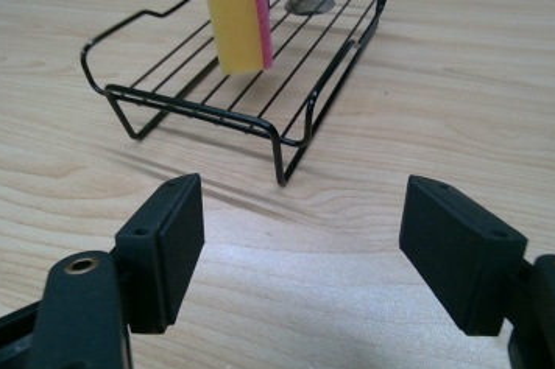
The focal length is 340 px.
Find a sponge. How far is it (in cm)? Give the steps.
Position in the image: (237, 16)
Edge pixels: (214, 38), (270, 32)
Apparent span = √((270 − 214)² + (38 − 32)²) = 56 px
Actual span ≈ 3.0 cm
Distance from the camera = focal length × actual span ÷ apparent span = 340 × 3.0 ÷ 56 = 18.2 cm
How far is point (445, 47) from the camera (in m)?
0.26
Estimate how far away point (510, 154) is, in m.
0.19
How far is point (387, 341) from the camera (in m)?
0.13
